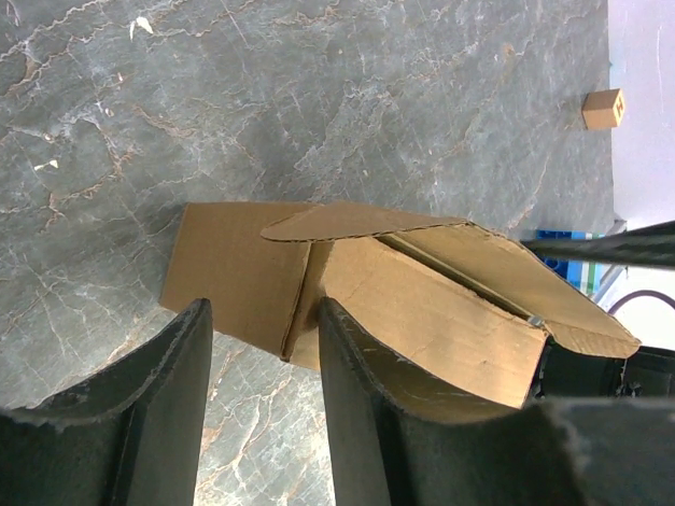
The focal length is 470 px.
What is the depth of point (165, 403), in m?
0.078
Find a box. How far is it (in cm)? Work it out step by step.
Pixel: (605, 104)
Edges: (601, 92), (606, 127)
Size in pixels = √((606 - 601)² + (127 - 92)²) = 35 px
Physical size ≈ 3.9 cm
Depth = focal length × physical size / size in pixels = 470 × 3.9 / 35 = 52.4 cm
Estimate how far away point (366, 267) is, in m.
0.158
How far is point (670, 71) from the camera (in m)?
0.547
